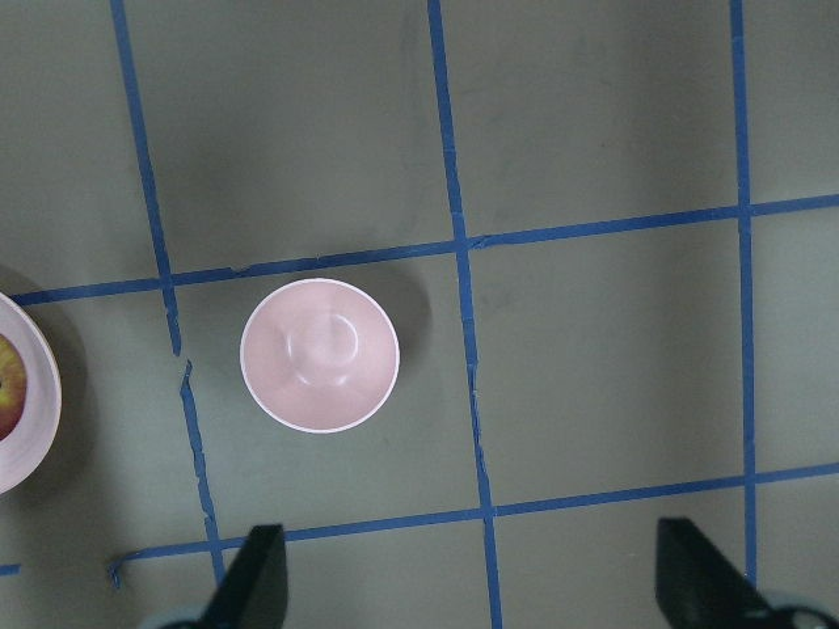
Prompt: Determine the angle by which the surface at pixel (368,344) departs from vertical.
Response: 58 deg

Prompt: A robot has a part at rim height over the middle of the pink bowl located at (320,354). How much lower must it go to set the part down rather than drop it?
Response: 1.8 in

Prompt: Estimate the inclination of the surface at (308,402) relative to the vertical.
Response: 29 deg

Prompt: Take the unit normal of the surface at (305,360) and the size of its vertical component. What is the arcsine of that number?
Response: 82 deg

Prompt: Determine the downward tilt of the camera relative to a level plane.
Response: 81 deg

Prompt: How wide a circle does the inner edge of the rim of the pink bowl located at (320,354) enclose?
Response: 4.2 in

